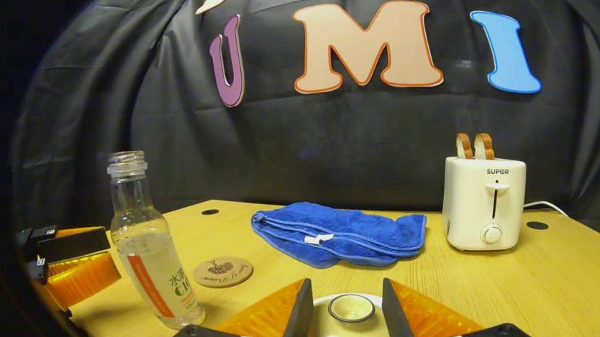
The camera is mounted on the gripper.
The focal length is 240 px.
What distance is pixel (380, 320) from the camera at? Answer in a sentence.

That's 10.8 cm.

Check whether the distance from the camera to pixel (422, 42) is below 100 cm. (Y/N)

Y

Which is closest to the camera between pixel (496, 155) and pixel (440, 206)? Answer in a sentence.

Pixel (496, 155) is in front.

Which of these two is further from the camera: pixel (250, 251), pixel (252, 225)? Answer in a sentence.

Pixel (252, 225) is farther.

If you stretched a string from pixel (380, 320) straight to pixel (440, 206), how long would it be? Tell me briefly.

Around 54.1 cm, point to point.

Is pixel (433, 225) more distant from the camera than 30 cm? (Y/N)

Y

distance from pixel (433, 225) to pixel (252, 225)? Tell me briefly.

Around 43.3 cm.

